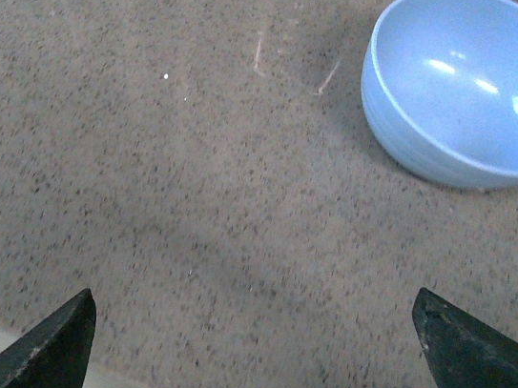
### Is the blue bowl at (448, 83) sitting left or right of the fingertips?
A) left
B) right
B

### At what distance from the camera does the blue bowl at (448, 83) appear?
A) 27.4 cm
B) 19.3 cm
A

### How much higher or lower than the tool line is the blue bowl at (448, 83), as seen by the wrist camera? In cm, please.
Up 2.0 cm

